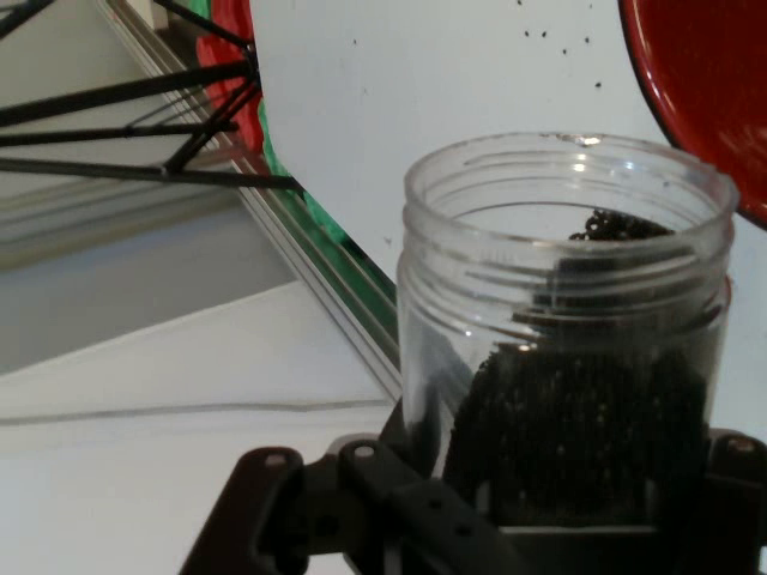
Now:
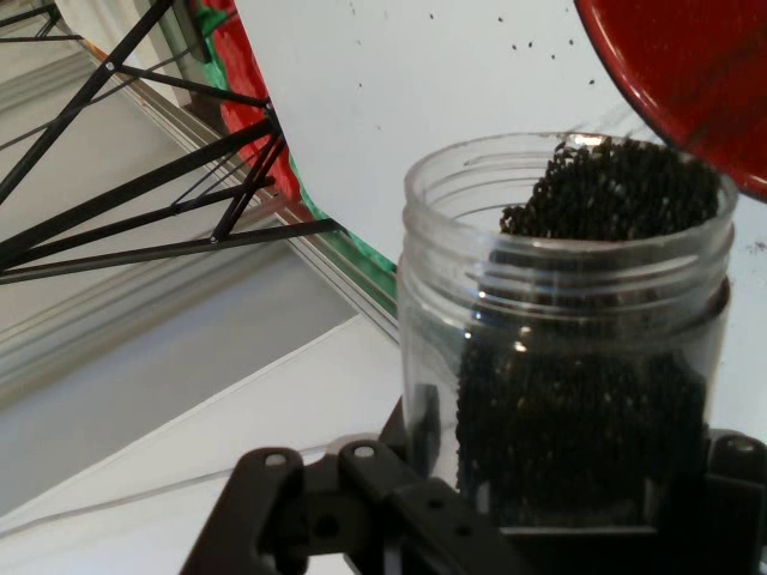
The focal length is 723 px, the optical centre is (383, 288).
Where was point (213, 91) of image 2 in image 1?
[194, 17]
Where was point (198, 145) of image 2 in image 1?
[162, 72]
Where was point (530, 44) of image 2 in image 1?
[543, 34]
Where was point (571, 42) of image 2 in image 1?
[586, 40]
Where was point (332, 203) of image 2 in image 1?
[296, 159]
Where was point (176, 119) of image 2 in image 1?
[145, 41]
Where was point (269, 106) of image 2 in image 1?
[249, 47]
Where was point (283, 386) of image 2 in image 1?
[206, 335]
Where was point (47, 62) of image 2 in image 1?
out of view
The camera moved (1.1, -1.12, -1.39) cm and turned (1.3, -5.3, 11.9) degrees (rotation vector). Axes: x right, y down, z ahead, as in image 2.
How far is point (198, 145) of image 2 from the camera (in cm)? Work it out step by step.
In image 1: (162, 72)
Lens distortion: small
With the camera's turn undone = (162, 72) rotated by (-1.3, 5.3, -11.9) degrees = (197, 137)
Shift in y = 137 − 145 = -8 px, too small to triangulate
Estimated depth ≈ 154.1 cm
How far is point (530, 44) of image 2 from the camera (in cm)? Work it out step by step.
In image 1: (543, 34)
Lens distortion: small
With the camera's turn undone = (543, 34) rotated by (-1.3, 5.3, -11.9) degrees = (557, 12)
Shift in y = 12 − 44 = -32 px
Pixels from centre = 12 − 288 = -276 px
Depth = (focal length × move down − pixels from centre × move ahead) / shift = (723 × (-1.12) − (-276) × (-1.39)) / (-32) = (-809.76 − 383.64) / (-32) = -1193.4 / (-32) = 37.3 cm
